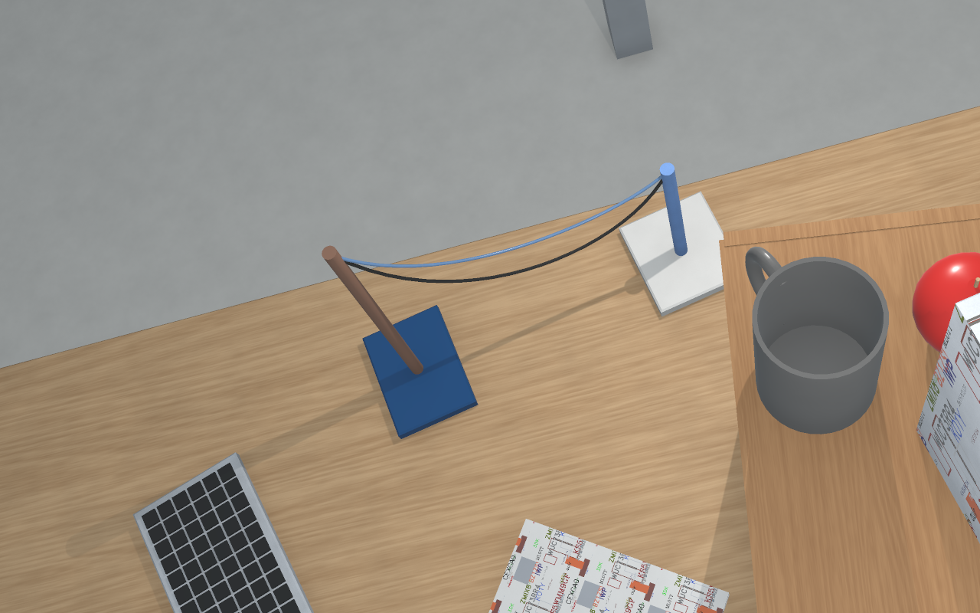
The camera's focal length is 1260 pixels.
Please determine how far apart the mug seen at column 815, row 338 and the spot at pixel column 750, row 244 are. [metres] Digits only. 0.08
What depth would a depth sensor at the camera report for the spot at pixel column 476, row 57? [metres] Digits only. 2.27
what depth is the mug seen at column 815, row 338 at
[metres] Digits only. 0.84
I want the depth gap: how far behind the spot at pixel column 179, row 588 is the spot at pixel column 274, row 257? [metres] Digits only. 0.87
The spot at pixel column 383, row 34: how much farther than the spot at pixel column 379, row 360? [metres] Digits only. 0.96
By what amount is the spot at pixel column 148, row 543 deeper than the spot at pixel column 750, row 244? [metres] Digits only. 0.47
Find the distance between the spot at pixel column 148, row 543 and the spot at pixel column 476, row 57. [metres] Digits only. 1.21
